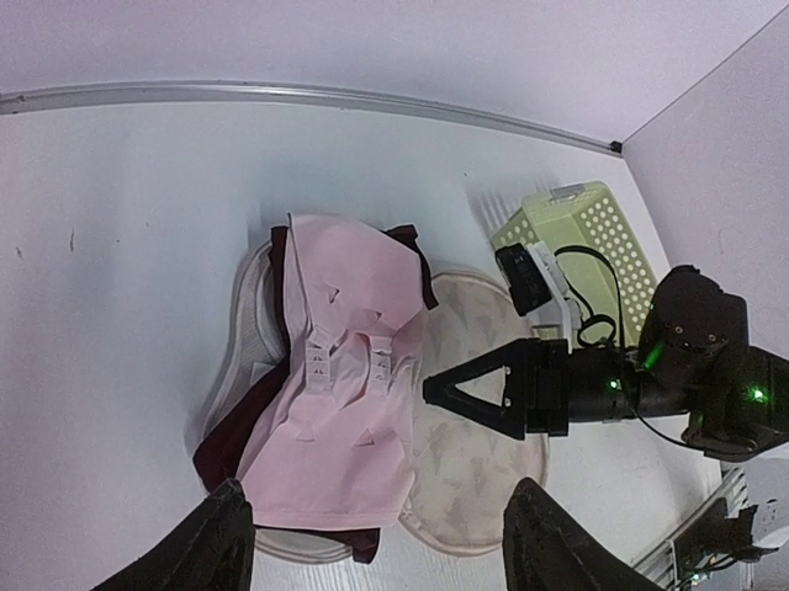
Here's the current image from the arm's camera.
Would swinging the camera right bring the bra located at (228, 437) closer to the middle of the image?
[A] no
[B] yes
A
From the viewpoint of someone looking out from the camera, is the bra located at (228, 437) on their left or right?
[A] right
[B] left
B
